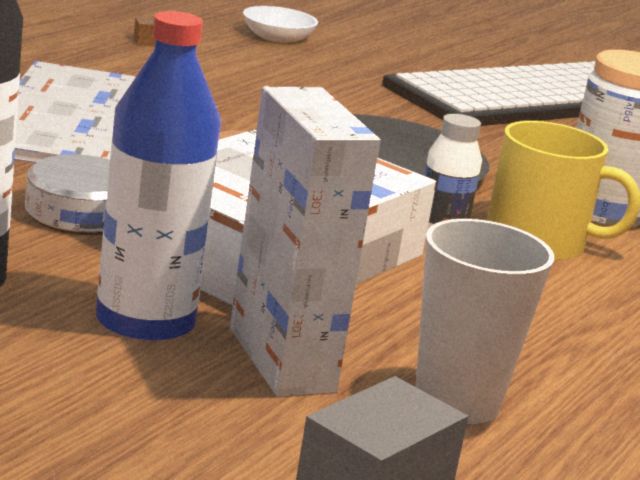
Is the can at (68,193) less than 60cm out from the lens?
No
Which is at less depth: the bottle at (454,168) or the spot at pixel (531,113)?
The bottle at (454,168)
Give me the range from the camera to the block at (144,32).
155.9cm
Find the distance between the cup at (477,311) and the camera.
88.0cm
